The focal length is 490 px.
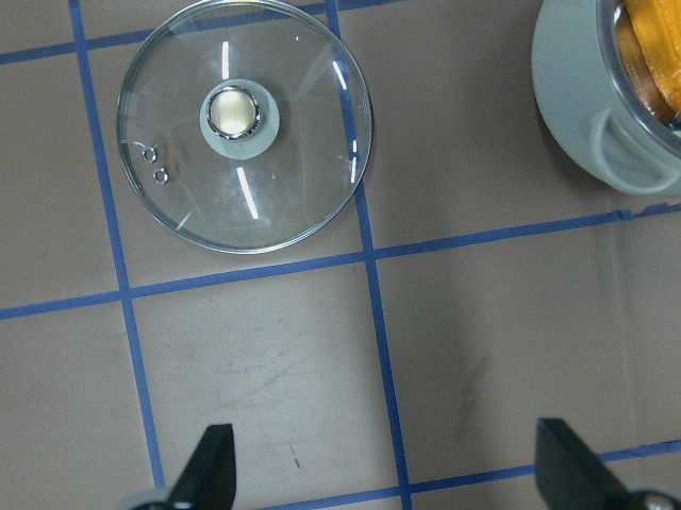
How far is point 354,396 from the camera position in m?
0.485

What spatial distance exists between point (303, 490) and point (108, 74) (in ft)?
1.462

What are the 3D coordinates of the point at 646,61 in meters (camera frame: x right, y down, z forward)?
(0.254, -0.163, 0.413)

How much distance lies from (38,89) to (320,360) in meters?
0.373

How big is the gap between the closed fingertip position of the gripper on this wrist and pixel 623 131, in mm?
300

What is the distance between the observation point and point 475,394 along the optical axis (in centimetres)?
48.6

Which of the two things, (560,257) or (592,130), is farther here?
(560,257)

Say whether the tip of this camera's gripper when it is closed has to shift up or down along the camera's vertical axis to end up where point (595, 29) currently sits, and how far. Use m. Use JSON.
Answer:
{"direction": "up", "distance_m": 0.213}

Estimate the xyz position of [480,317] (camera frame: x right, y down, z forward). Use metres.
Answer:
(0.132, 0.062, 0.481)

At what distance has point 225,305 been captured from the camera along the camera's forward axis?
18.81 inches

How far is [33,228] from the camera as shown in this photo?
471mm

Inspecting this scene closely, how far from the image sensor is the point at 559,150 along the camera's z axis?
47.2cm

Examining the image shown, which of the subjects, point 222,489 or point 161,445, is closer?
point 222,489

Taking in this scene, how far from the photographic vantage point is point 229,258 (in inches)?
18.73

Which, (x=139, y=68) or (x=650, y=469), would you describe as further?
(x=650, y=469)

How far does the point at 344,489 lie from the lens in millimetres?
490

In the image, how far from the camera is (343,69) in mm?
465

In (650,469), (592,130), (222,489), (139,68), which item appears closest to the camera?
(222,489)

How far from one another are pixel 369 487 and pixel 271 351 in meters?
0.168

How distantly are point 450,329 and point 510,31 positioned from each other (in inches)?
11.46

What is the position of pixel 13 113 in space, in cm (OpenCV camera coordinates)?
(-31.5, -13.4, 46.5)

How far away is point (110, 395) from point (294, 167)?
0.943ft

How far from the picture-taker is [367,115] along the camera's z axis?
466 mm

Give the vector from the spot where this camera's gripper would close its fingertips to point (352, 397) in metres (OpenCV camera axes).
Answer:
(-0.004, 0.083, 0.324)

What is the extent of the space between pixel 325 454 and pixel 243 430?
84 millimetres

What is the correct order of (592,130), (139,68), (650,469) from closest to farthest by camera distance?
1. (592,130)
2. (139,68)
3. (650,469)

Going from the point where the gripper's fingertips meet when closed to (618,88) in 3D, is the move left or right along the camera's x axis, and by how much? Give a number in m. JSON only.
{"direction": "right", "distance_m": 0.175}
